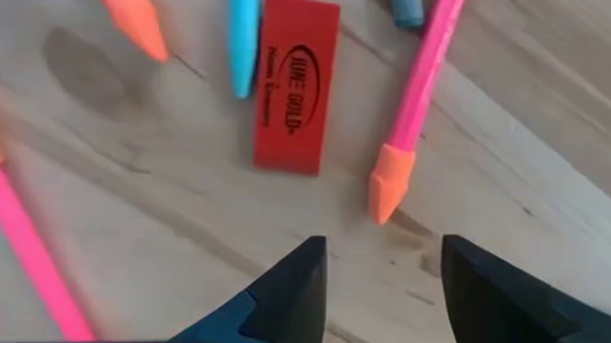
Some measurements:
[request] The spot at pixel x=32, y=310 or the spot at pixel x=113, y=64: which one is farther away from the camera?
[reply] spot at pixel x=32, y=310
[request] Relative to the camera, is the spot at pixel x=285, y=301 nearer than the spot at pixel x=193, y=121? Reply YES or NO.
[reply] YES
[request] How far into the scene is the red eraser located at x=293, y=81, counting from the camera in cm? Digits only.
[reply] 12.2
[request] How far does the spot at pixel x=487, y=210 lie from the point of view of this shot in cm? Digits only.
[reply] 13.3
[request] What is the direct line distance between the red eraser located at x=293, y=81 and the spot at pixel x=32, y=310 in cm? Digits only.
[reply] 12.3
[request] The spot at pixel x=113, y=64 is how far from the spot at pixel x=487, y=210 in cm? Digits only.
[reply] 12.2
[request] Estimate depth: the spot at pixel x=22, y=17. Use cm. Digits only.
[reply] 12.7
